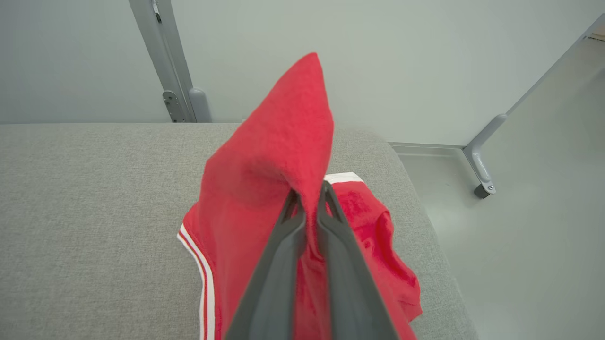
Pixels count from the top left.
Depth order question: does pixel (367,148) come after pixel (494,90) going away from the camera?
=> no
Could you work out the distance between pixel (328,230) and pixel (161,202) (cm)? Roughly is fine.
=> 27 cm
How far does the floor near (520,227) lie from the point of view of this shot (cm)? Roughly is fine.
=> 77 cm
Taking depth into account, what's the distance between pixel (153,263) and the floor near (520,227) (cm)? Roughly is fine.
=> 105 cm
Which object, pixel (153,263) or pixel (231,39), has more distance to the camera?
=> pixel (231,39)
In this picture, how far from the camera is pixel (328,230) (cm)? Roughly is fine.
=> 8 cm
